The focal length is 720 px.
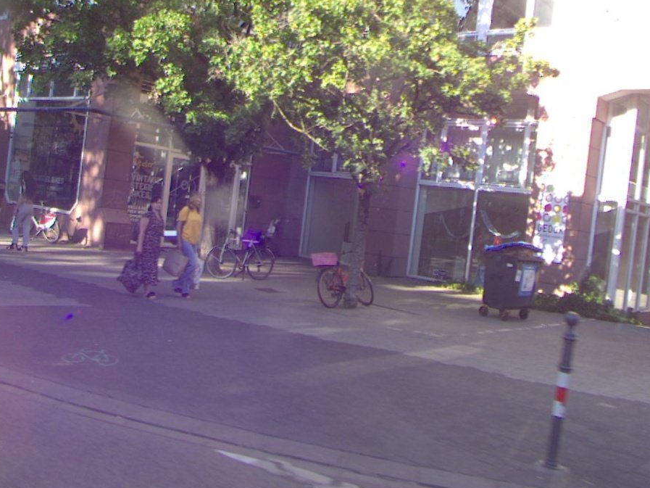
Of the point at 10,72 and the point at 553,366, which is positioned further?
the point at 10,72

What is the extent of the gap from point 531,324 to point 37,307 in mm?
9298

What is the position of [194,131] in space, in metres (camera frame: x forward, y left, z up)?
(12.36, 2.29, 1.89)

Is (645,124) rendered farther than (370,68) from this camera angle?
Yes

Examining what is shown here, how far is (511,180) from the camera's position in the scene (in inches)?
742

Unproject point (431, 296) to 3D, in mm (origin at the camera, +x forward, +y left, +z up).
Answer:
(16863, -2486, -1158)

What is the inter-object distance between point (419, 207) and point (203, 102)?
9265 millimetres

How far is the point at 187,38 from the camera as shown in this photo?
12.2 metres

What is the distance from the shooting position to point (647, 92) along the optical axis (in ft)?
52.8

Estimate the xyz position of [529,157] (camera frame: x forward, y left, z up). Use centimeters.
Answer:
(1833, -520, 212)

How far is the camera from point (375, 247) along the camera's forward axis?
20127 mm

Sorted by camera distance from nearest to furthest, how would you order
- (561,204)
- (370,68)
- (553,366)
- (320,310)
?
(553,366) < (370,68) < (320,310) < (561,204)

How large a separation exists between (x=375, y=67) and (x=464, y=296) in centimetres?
858

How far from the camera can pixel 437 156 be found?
39.4ft

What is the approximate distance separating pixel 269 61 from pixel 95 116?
7.96 metres

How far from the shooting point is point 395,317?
1310 centimetres

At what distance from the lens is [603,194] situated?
17218 mm

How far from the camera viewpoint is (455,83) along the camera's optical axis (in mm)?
12281

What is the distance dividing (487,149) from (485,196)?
1.22m

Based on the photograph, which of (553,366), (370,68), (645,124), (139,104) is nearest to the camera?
(553,366)

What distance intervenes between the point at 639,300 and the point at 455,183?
214 inches

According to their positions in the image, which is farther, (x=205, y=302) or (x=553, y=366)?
(x=205, y=302)

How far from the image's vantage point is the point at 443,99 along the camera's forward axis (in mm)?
11609
